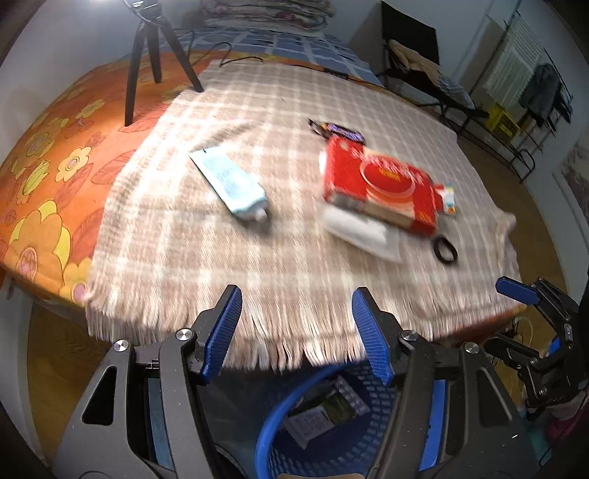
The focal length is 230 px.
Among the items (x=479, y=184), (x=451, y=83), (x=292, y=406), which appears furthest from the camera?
(x=451, y=83)

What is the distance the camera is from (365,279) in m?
0.189

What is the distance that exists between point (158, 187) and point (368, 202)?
19.7 cm

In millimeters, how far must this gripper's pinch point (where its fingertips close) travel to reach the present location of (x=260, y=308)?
41

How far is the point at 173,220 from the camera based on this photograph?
6.75 inches

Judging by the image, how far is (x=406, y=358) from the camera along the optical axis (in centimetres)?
6.5

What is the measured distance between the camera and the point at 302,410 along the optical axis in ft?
0.996

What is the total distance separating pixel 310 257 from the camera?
18.7 centimetres

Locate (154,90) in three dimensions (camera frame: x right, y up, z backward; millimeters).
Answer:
(-252, 256, -288)

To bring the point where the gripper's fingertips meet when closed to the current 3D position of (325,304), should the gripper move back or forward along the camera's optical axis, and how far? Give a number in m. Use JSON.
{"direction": "forward", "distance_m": 0.039}

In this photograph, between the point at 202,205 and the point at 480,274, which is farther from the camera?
the point at 480,274

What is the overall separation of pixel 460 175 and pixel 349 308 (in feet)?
1.324

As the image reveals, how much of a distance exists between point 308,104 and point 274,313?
317mm

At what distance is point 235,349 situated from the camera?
14.0 cm

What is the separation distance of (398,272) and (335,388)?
0.273 meters

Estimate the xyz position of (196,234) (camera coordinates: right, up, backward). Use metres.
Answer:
(-0.081, -0.002, -0.172)

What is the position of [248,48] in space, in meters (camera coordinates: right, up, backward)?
(-0.156, 0.612, -0.559)

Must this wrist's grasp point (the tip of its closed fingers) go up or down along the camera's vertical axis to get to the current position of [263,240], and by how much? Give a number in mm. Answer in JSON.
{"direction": "up", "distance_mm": 28}

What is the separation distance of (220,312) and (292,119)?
27.4cm

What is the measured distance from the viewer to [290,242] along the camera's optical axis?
190 millimetres

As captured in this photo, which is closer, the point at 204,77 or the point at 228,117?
the point at 228,117

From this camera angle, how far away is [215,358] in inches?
2.77

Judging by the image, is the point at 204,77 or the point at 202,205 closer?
the point at 202,205

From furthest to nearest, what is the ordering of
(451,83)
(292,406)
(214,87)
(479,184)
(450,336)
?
(451,83), (479,184), (214,87), (450,336), (292,406)

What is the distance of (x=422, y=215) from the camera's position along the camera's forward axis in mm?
216

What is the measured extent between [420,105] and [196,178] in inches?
74.63

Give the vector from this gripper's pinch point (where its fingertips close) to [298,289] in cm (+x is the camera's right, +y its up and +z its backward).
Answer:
(0.3, -0.8, -4.1)
